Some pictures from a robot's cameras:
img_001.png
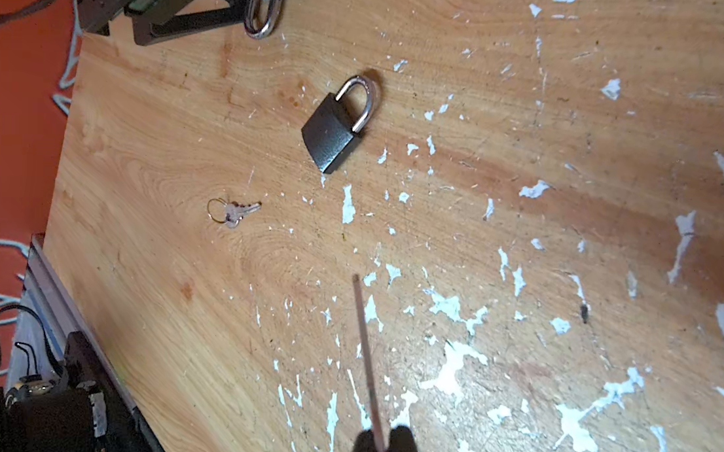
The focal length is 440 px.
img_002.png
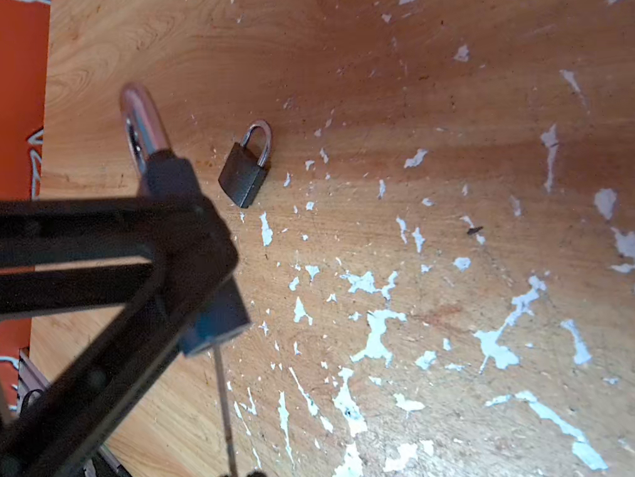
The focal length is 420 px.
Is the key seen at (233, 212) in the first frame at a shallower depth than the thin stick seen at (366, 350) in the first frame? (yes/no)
No.
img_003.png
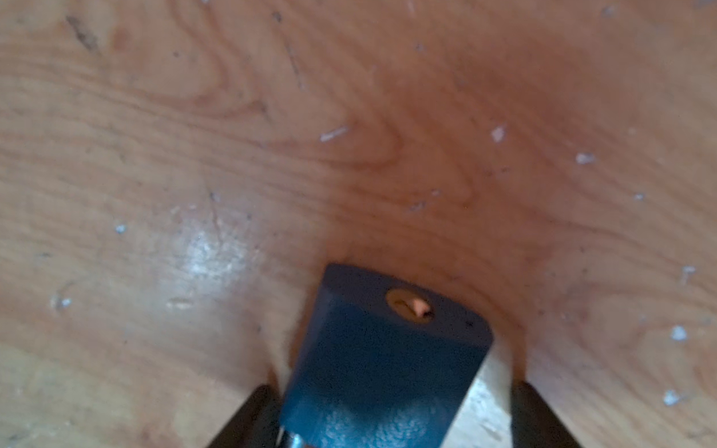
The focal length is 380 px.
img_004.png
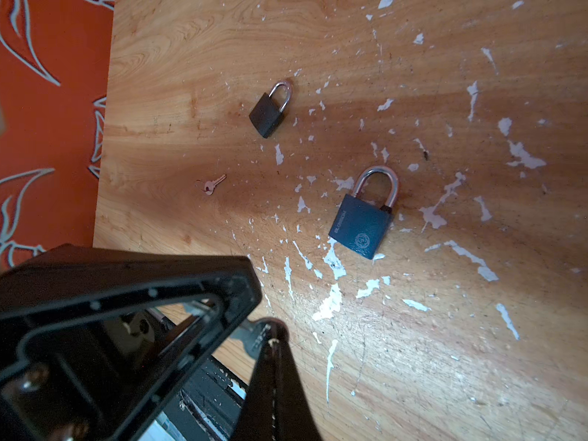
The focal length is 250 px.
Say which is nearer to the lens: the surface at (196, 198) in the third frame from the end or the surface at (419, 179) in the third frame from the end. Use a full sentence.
The nearer one is the surface at (196, 198) in the third frame from the end.
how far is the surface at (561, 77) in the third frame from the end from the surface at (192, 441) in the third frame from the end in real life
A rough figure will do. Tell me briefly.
About 30 cm apart.
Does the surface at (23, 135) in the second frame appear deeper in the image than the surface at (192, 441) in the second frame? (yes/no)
Yes.
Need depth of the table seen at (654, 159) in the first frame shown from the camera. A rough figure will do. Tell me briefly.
Around 15 cm.
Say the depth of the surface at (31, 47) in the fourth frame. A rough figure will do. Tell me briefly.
I'd say 42 cm.
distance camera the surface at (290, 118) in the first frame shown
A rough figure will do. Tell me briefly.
Around 28 cm.
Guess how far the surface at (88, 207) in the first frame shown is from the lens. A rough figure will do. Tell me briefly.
Roughly 50 cm from the viewpoint.
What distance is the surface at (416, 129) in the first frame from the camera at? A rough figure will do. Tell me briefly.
I'd say 21 cm.
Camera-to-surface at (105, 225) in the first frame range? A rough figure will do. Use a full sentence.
The camera is 46 cm from the surface at (105, 225) in the first frame.
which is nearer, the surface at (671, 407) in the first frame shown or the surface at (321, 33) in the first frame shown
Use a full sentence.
The closer one is the surface at (671, 407) in the first frame shown.
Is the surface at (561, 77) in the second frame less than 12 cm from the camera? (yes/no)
No.
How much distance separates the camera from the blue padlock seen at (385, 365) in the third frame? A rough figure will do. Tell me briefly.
About 8 cm.
